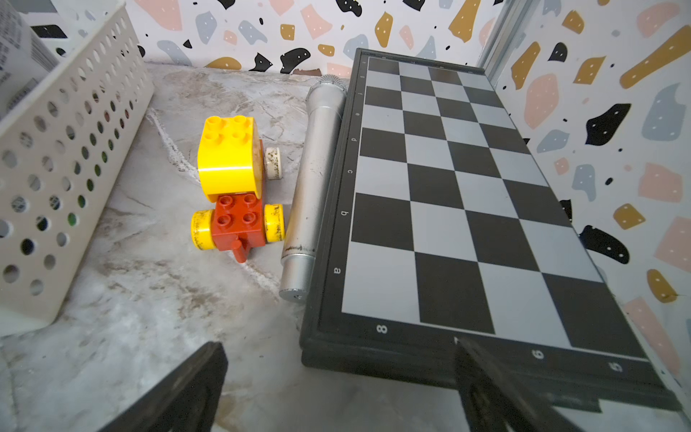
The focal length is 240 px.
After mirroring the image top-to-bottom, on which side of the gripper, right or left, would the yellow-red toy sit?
Left.
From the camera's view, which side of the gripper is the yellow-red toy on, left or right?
Left.
